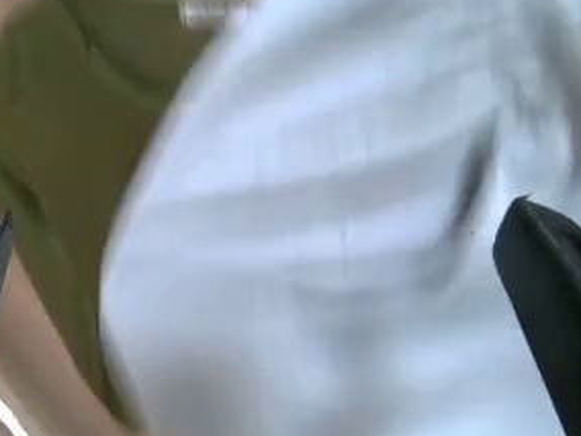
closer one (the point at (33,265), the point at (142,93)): The point at (142,93).
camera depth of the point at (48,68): 59.3 centimetres.
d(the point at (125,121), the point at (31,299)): 37.1 centimetres.
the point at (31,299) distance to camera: 85.0 centimetres.
